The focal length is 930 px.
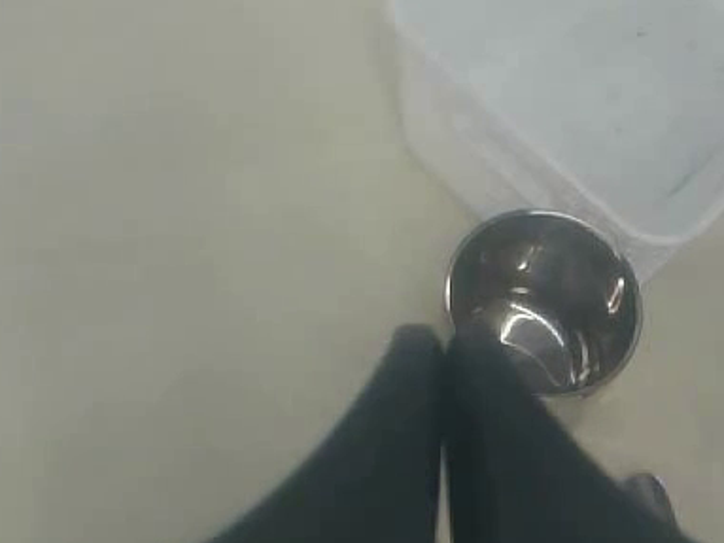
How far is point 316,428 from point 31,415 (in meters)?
0.11

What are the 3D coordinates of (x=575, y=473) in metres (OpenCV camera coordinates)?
(0.018, 0.017, 0.081)

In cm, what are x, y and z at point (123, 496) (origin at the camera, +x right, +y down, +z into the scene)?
(-8.5, 8.0, 36.3)

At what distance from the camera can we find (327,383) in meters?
0.38

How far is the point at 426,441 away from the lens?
0.290 ft

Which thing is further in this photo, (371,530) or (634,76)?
(634,76)

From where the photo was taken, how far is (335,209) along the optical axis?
41.6 cm

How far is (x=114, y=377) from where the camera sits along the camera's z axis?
382 mm

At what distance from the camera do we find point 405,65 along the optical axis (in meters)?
0.36

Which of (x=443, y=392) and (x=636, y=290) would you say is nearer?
(x=443, y=392)

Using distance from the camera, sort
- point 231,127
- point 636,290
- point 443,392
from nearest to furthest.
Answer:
point 443,392
point 636,290
point 231,127

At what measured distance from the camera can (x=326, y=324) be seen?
15.46 inches

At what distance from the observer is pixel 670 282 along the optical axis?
0.40m

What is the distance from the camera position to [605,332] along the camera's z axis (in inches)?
12.67

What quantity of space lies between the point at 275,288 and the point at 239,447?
0.217ft

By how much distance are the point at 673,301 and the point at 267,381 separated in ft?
0.58

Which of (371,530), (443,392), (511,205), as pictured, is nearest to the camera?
(371,530)

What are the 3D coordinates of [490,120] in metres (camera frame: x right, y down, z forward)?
(0.047, -0.055, 0.333)

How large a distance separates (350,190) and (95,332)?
0.12 metres

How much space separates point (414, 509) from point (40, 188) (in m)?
0.38

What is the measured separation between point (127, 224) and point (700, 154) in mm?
261

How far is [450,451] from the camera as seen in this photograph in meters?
0.10
